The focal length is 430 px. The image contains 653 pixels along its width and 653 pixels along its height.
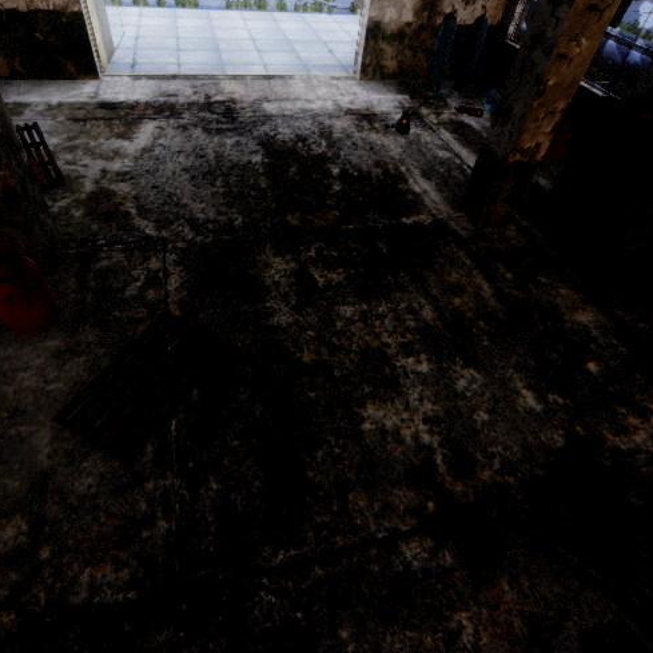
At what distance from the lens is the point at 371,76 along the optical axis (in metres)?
9.52

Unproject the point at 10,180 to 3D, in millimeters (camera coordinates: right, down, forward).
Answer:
(-3029, -1401, 3893)

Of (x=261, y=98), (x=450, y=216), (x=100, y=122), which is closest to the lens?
(x=450, y=216)

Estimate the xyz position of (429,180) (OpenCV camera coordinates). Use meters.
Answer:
(1.66, -2.39, 6.80)

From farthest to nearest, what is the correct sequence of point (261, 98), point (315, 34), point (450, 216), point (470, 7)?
point (315, 34) > point (470, 7) > point (261, 98) > point (450, 216)

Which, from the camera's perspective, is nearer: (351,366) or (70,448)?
(70,448)

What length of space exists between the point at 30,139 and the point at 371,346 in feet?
20.2

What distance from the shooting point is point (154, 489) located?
336 cm

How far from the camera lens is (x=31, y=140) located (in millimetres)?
6214

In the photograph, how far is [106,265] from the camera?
4826 mm

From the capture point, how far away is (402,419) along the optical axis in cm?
398

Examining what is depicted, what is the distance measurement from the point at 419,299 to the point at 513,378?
129cm

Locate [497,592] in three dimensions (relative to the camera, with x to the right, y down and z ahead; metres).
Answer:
(1.19, 1.84, 3.20)

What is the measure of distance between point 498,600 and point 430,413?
1424 millimetres

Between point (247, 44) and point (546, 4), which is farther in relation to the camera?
point (247, 44)

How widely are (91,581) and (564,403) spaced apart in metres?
4.19

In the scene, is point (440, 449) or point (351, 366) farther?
point (351, 366)

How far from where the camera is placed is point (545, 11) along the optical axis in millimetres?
4302

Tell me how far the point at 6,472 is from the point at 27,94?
749 cm

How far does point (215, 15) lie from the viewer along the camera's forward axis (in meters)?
12.3

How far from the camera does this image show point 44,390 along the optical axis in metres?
3.77

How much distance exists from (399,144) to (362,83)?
297 cm

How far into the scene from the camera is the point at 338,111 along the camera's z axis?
8.24 meters
